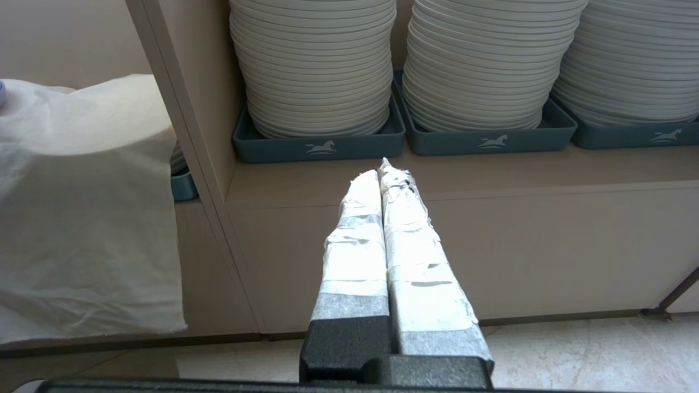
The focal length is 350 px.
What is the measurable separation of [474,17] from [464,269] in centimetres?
38.9

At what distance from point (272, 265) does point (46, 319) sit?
1.115 ft

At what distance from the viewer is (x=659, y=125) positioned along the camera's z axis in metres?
0.533

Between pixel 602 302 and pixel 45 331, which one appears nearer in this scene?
pixel 45 331

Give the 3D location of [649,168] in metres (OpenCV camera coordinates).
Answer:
(0.448, -0.044, 0.516)

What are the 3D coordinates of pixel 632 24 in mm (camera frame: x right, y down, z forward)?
(391, -241, 479)

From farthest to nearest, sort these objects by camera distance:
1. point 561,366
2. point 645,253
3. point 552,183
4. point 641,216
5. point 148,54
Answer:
1. point 561,366
2. point 645,253
3. point 641,216
4. point 552,183
5. point 148,54

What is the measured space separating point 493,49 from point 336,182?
276mm

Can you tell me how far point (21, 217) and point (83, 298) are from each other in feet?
0.461

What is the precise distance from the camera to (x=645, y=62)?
19.38 inches

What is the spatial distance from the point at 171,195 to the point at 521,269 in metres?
0.573

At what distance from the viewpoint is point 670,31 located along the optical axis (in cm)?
46.3

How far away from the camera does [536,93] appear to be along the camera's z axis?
50.5cm

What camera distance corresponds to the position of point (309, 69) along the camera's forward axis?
0.461m

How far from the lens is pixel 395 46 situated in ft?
2.162

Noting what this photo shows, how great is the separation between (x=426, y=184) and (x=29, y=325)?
625mm

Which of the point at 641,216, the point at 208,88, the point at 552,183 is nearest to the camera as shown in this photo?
the point at 208,88

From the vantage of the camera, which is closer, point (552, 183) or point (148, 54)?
point (148, 54)

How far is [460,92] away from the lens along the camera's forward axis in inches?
19.80

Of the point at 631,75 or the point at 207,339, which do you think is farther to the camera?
the point at 207,339

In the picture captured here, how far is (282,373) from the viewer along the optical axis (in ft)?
2.283

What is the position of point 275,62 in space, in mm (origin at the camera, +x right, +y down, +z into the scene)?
(-98, -179, 461)

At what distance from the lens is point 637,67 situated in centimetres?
49.9
